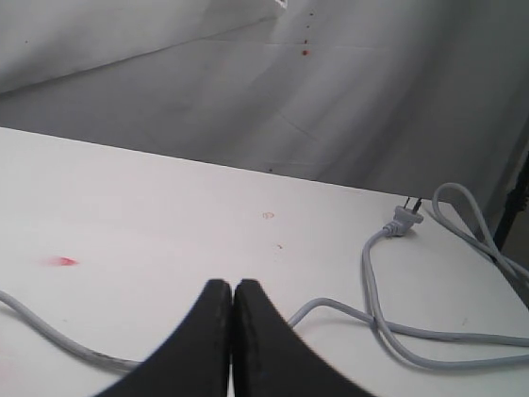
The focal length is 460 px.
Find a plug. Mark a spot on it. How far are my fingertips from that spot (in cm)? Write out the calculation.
Where the fingertips would meet: at (232, 336), depth: about 12.0 cm
Plug: at (406, 217), depth: about 60.7 cm
Forward = object depth - fingertip depth = 60.7 - 12.0 = 48.7 cm
Right of the fingertips: about 23.3 cm
Down from the fingertips: about -1.9 cm
Total distance = sqrt(forward^2 + right^2 + down^2) = sqrt(48.7^2 + 23.3^2 + (-1.9)^2) = 54.0 cm
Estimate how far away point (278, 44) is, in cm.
91.3
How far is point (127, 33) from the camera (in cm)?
89.2
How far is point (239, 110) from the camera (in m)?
0.969
